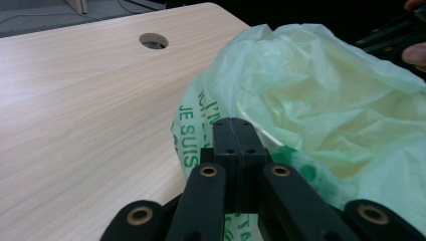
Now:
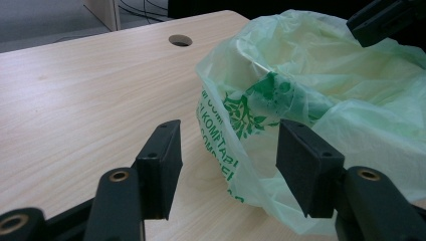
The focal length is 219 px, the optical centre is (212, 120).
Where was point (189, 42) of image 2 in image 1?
[164, 43]
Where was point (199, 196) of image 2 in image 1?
out of view
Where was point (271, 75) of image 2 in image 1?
[287, 151]
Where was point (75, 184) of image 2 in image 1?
out of view
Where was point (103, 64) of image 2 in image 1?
[52, 75]
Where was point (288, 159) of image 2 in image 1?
on the gripper
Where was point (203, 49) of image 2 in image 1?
[181, 53]
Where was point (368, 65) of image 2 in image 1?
[384, 103]
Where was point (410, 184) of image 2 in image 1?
out of view
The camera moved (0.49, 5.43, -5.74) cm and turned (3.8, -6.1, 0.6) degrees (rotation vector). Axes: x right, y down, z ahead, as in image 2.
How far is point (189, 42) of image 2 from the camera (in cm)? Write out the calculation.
In image 1: (164, 43)
Lens distortion: small
Corrected for the turn = (164, 43) rotated by (-3.8, 6.1, -0.6) degrees = (188, 61)
Shift in y = 61 - 42 = 19 px
Pixels from centre = 61 - 120 = -59 px
Depth = (focal length * move down - pixels from centre * move ahead) / shift = (219 * 5.43 - (-59) * (-5.74)) / 19 = (1189.17 - 338.66) / 19 = 850.51 / 19 = 44.8 cm
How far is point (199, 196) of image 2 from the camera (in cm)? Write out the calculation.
In image 1: out of view, so can't triangulate
Estimated depth: about 23.7 cm
